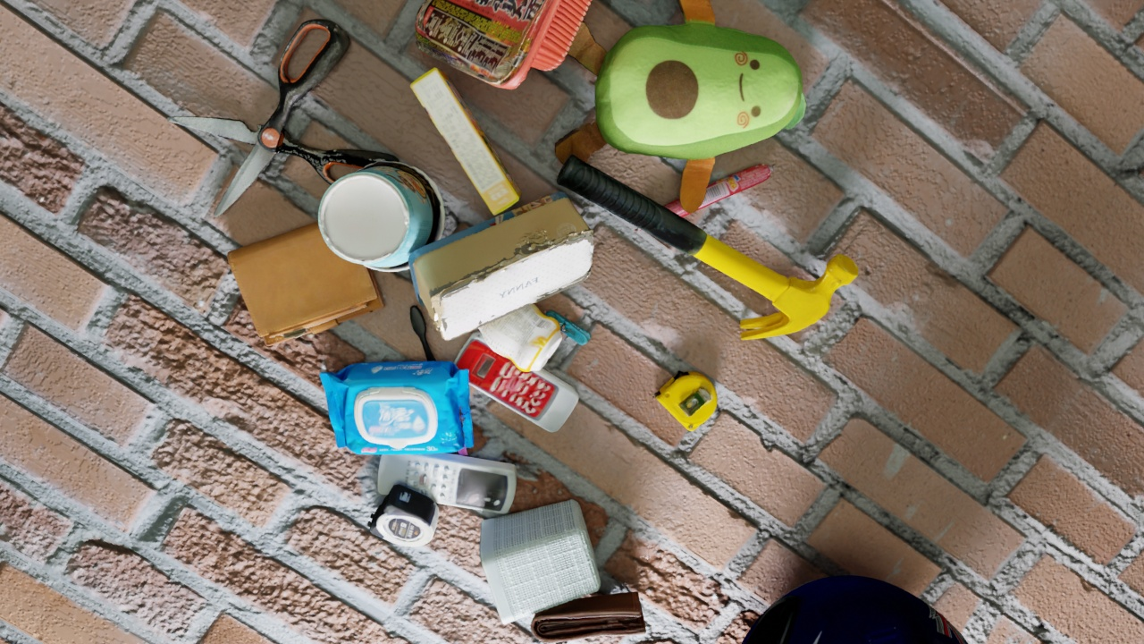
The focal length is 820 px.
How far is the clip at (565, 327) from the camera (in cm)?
86.0
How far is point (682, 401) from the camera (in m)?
0.864
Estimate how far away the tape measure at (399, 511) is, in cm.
88.8
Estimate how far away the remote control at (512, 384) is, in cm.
87.3
